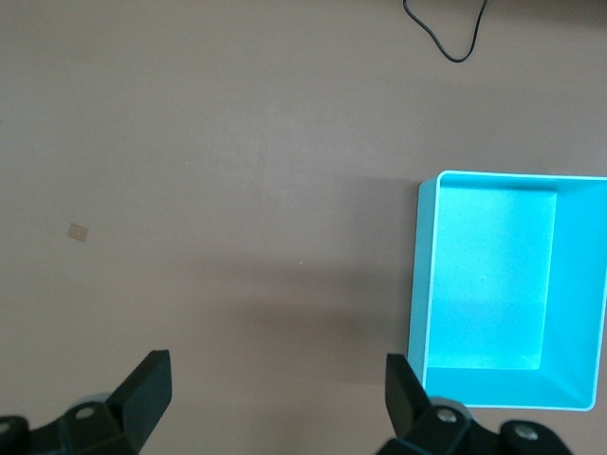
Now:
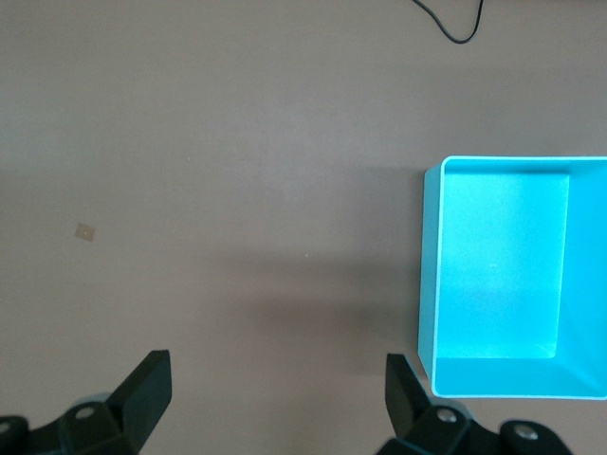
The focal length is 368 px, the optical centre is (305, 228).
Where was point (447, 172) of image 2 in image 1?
[442, 186]
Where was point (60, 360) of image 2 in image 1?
[46, 363]
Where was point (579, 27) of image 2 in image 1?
[569, 53]
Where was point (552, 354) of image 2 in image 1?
[536, 366]
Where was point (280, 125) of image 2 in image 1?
[279, 133]
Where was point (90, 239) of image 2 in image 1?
[83, 240]
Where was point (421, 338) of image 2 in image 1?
[412, 348]
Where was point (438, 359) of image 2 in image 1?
[428, 368]
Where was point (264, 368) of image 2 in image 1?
[255, 374]
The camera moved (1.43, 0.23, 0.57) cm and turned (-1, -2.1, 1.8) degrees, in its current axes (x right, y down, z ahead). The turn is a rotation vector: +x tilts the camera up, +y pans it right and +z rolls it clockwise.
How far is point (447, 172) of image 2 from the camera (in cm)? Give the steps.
Same point in image 1: (442, 186)
Lens distortion: small
Without the rotation = (442, 186) rotated by (1, 2.1, -1.8) degrees = (456, 174)
Parallax in x = 456 - 447 = 9 px, too small to triangulate
Depth by eye ~ 55.2 cm
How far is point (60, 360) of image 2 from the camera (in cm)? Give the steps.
Same point in image 1: (46, 363)
Lens distortion: small
Without the rotation = (46, 363) rotated by (1, 2.1, -1.8) degrees = (71, 360)
Parallax in x = 71 - 60 = 11 px
Pixels from centre = 71 - 305 = -234 px
Depth = (focal length * move right - pixels from centre * move ahead) / parallax = (368 * 1.43 - (-234) * 0.57) / 11 = (526.24 - (-133.38)) / 11 = 659.62 / 11 = 60.0 cm
